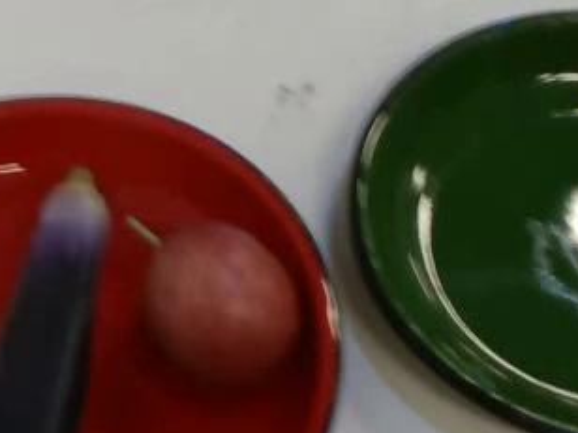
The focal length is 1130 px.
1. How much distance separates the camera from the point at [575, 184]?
52.2 cm
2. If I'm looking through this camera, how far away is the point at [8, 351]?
42.9 cm
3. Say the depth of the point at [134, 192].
51.0 cm
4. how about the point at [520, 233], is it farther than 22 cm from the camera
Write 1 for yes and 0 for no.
1
